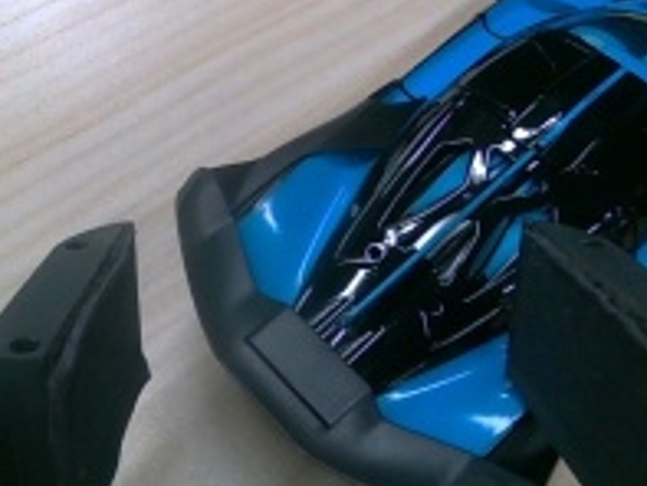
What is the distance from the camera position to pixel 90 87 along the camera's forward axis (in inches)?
6.35

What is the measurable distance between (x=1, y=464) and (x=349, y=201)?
7.8cm

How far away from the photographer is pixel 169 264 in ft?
0.46

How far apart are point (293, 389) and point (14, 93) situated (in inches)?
3.86

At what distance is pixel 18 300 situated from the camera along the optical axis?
0.08m

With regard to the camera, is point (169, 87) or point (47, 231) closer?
point (47, 231)

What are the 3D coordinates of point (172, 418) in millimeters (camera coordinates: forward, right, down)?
(127, -27, 32)

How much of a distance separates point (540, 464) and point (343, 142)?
69mm

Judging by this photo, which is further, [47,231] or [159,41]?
[159,41]

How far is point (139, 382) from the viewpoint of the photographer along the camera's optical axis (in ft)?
0.32

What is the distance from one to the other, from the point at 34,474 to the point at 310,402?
0.166 feet

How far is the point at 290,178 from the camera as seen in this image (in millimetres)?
134

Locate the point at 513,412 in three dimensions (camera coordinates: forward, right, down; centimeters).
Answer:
(9.8, 2.5, 2.3)

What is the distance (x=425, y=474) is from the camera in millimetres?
109

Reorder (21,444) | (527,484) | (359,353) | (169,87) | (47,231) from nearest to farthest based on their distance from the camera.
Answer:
(21,444) → (527,484) → (359,353) → (47,231) → (169,87)

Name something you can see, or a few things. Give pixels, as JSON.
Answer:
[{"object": "car", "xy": [517, 215]}]

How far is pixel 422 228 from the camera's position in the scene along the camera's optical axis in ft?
0.43

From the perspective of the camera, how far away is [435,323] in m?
0.12
